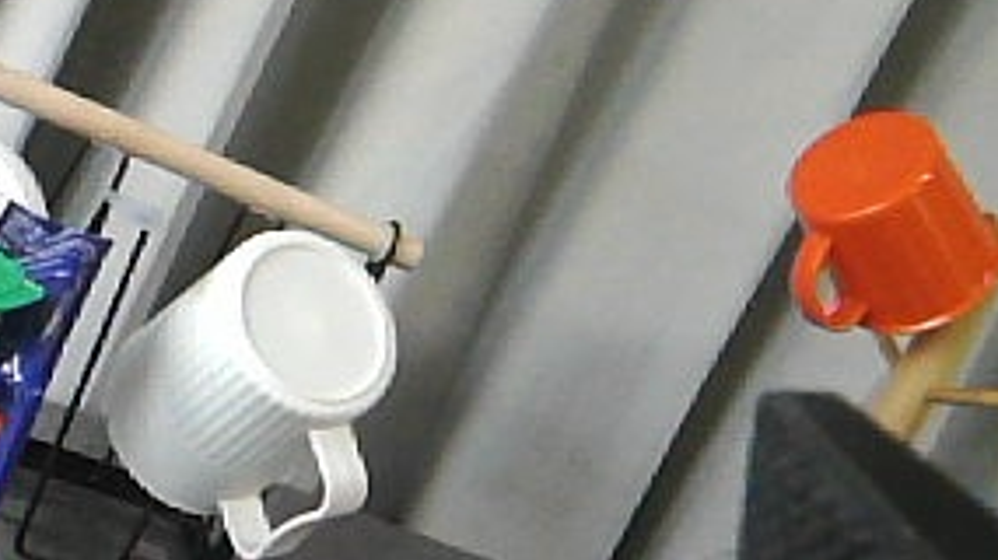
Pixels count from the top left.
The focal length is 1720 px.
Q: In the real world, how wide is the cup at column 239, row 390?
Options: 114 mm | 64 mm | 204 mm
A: 114 mm
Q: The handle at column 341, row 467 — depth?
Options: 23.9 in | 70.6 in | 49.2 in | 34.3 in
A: 23.9 in
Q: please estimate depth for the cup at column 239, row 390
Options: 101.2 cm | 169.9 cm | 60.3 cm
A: 60.3 cm
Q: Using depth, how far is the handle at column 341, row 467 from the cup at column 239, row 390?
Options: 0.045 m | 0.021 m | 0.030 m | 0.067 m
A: 0.045 m
